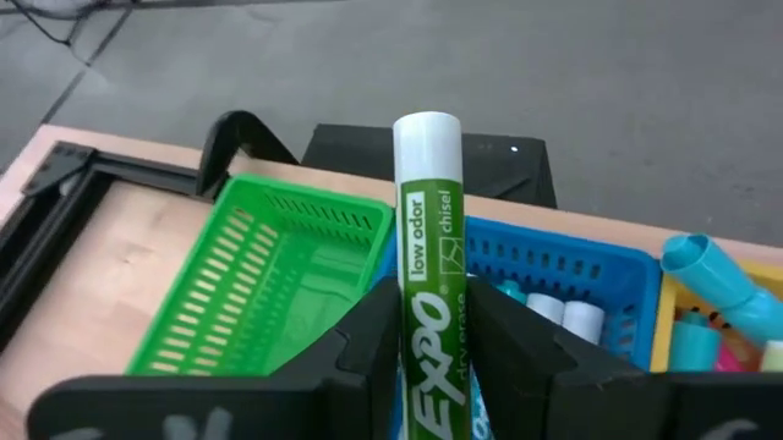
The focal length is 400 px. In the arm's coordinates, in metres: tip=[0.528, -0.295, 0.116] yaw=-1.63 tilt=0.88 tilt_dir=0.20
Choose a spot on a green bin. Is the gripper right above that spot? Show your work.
Green bin: at (264, 287)
Going straight down, the gripper lands at: (431, 289)
Gap right in the picture ≈ -0.137 m
Gap up in the picture ≈ 0.049 m
Picture right, in the arm's axes = (cos(yaw), sin(yaw)) = (cos(-1.63), sin(-1.63)) = (-0.059, -0.998)
Picture up, in the arm's axes = (-sin(yaw), cos(yaw)) = (0.998, -0.059)
Move = gap right × picture right + gap up × picture up = -0.137 × (-0.059, -0.998) + 0.049 × (0.998, -0.059) = (0.057, 0.134) m
Target = tip + move = (0.528, -0.295) + (0.057, 0.134) = (0.585, -0.161) m
Distance to move = √(0.057² + 0.134²) = 0.146 m
Lined up (within 0.02 m)? 0.146 ≥ 0.02, so no
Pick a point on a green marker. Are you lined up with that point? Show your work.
Green marker: at (427, 232)
Going straight down, the gripper lands at: (431, 289)
Gap right in the picture ≈ 0.004 m
Gap up in the picture ≈ 0.006 m
Picture right, in the arm's axes = (cos(yaw), sin(yaw)) = (cos(-1.63), sin(-1.63)) = (-0.059, -0.998)
Picture up, in the arm's axes = (-sin(yaw), cos(yaw)) = (0.998, -0.059)
Move = gap right × picture right + gap up × picture up = 0.004 × (-0.059, -0.998) + 0.006 × (0.998, -0.059) = (0.006, -0.004) m
Target = tip + move = (0.528, -0.295) + (0.006, -0.004) = (0.534, -0.299) m
Distance to move = √(0.006² + (-0.004)²) = 0.007 m
Lined up (within 0.02 m)? 0.007 < 0.02, so yes
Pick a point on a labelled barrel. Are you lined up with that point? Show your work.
Labelled barrel: at (431, 324)
Going straight down, the gripper lands at: (431, 289)
Gap right in the picture ≈ 0.003 m
Gap up in the picture ≈ -0.013 m
Picture right, in the arm's axes = (cos(yaw), sin(yaw)) = (cos(-1.63), sin(-1.63)) = (-0.059, -0.998)
Picture up, in the arm's axes = (-sin(yaw), cos(yaw)) = (0.998, -0.059)
Move = gap right × picture right + gap up × picture up = 0.003 × (-0.059, -0.998) + (-0.013) × (0.998, -0.059) = (-0.013, -0.002) m
Target = tip + move = (0.528, -0.295) + (-0.013, -0.002) = (0.515, -0.297) m
Distance to move = √((-0.013)² + (-0.002)²) = 0.013 m
Lined up (within 0.02 m)? 0.013 < 0.02, so yes
